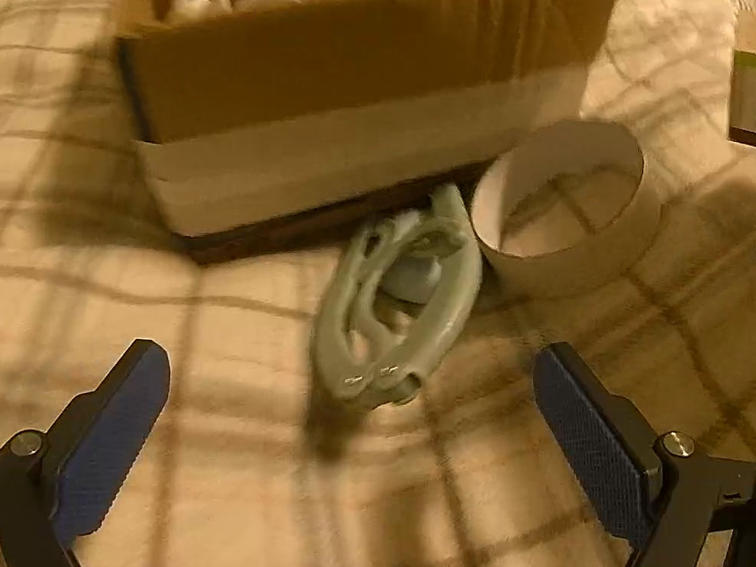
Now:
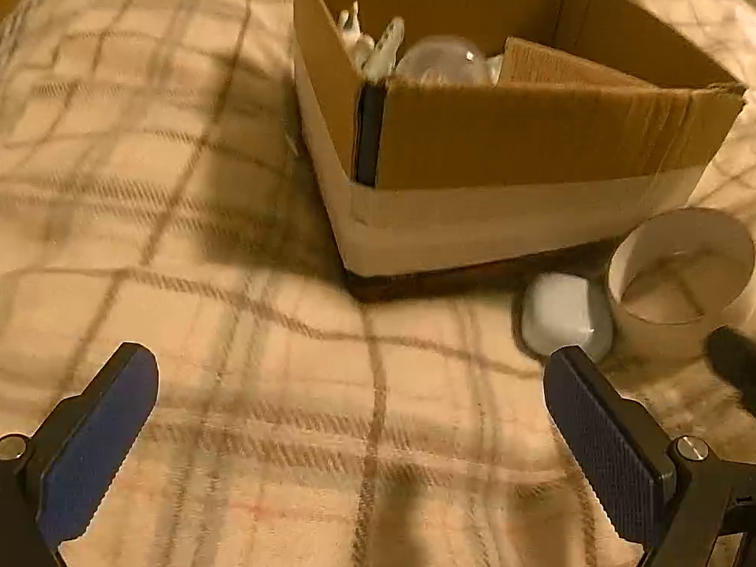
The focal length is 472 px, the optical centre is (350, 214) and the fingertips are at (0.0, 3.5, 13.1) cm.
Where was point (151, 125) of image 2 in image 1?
[10, 129]
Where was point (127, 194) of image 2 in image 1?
out of view
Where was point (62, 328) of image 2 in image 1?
out of view
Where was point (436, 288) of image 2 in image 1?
[287, 241]
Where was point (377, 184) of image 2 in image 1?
[160, 137]
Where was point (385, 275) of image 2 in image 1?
[212, 233]
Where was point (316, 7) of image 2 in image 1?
out of view
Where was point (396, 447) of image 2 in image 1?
[201, 413]
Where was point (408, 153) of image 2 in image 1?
[179, 98]
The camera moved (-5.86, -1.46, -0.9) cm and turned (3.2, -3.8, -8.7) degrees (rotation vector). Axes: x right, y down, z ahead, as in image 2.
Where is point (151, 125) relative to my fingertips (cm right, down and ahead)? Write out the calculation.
In image 1: (10, 129)
Lens distortion: too large to triangulate
Estimated depth ≈ 22.4 cm
Right of the camera ≈ -10.2 cm
Down from the camera ≈ -4.6 cm
From the fingertips = (right, down, depth) - fingertips = (-10.2, -4.6, 22.4) - (0.0, 3.5, 13.1) = (-10.2, -8.1, 9.3) cm
Would closing now pinch that exact spot? no
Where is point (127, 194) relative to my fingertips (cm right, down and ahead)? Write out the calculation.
In image 1: out of view, so can't triangulate
Estimated depth ≈ 18.6 cm
Right of the camera ≈ -9.6 cm
Down from the camera ≈ -0.9 cm
From the fingertips = (right, down, depth) - fingertips = (-9.6, -0.9, 18.6) - (0.0, 3.5, 13.1) = (-9.6, -4.4, 5.5) cm
Would closing now pinch that exact spot? no
